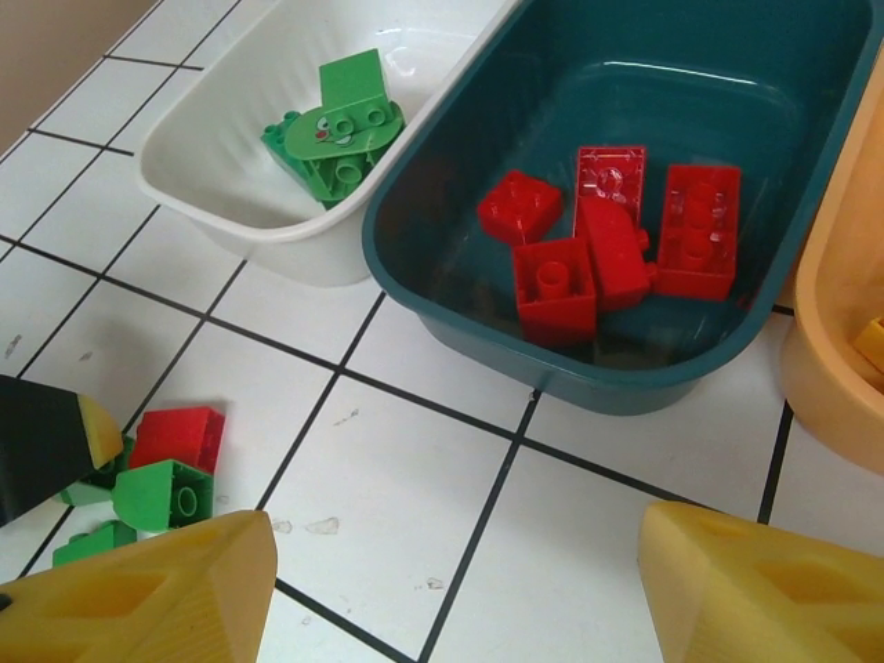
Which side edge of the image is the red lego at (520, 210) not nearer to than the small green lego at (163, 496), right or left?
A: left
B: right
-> A
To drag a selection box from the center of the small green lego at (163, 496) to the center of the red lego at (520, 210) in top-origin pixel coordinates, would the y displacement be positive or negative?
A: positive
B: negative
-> B
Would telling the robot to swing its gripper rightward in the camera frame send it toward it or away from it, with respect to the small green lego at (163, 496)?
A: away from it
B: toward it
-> A
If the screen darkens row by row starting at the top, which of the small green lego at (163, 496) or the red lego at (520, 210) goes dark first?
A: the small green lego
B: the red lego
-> B
